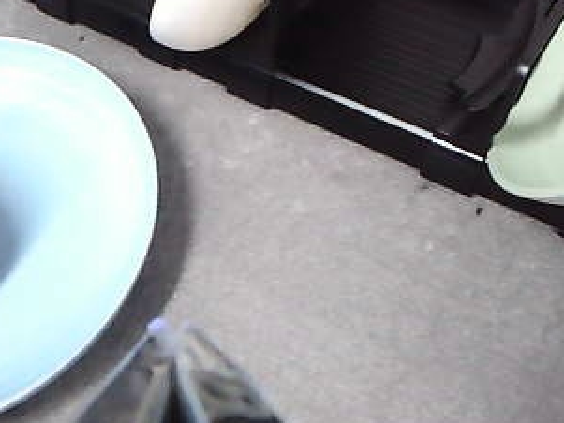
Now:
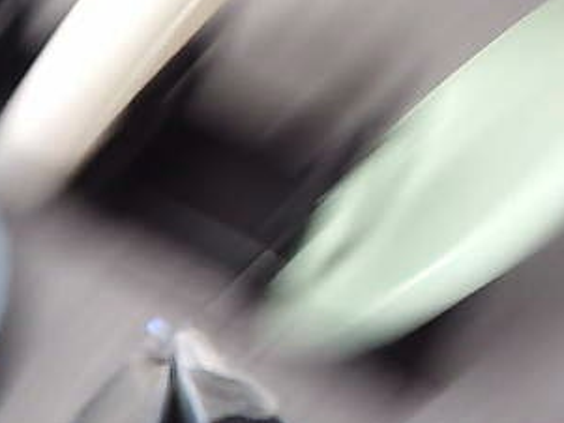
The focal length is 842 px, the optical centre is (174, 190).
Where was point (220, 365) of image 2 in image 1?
[410, 250]
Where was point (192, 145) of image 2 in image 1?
[363, 0]
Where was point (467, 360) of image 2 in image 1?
out of view
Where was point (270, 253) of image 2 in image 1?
[467, 121]
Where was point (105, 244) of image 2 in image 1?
[271, 119]
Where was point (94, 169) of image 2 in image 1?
[257, 35]
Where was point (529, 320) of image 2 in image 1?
out of view
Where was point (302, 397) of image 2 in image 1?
[510, 283]
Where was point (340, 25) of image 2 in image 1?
out of view
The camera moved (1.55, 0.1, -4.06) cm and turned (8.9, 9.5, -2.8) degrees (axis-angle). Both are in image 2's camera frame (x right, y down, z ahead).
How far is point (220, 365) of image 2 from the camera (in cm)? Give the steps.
Match in image 1: (410, 250)
Lens distortion: small
With the camera's turn undone = (410, 250) rotated by (-8.9, -9.5, 2.8) degrees = (262, 388)
Parallax in x = 262 - 220 = 42 px
Pixels from centre = 262 - 174 = 88 px
Depth = (focal length · move right - pixels from centre · move ahead) / parallax = (842 · 1.55 - 88 · (-4.06)) / 42 = (1305.1 - (-357.28)) / 42 = 1662.38 / 42 = 39.6 cm
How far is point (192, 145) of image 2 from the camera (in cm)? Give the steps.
Match in image 1: (363, 0)
Lens distortion: small
With the camera's turn undone = (363, 0) rotated by (-8.9, -9.5, 2.8) degrees = (223, 142)
Parallax in x = 223 - 192 = 31 px
Pixels from centre = 223 - 174 = 49 px
Depth = (focal length · move right - pixels from centre · move ahead) / parallax = (842 · 1.55 - 49 · (-4.06)) / 31 = (1305.1 - (-198.94)) / 31 = 1504.04 / 31 = 48.5 cm
